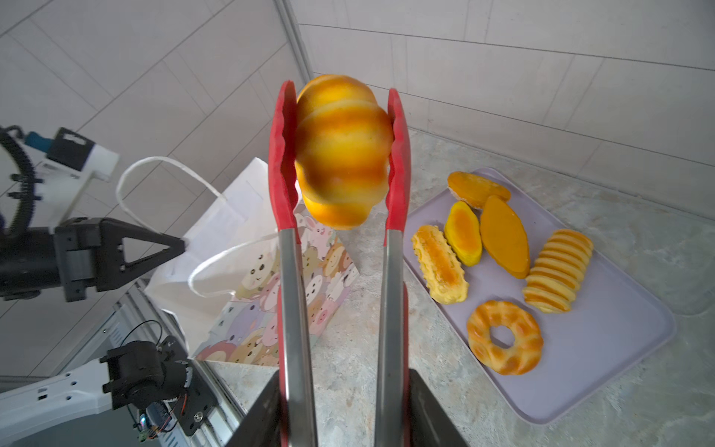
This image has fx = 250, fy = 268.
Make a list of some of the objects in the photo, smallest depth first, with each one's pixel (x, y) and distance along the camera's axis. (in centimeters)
oval yellow bread: [344, 140]; 11.6 cm
purple tray: [613, 323]; 38.2 cm
oval yellow bread: [558, 272]; 39.6 cm
oval yellow bread: [504, 236]; 43.6 cm
oval yellow bread: [443, 273]; 43.7 cm
oval yellow bread: [461, 228]; 46.7 cm
oval yellow bread: [474, 190]; 48.1 cm

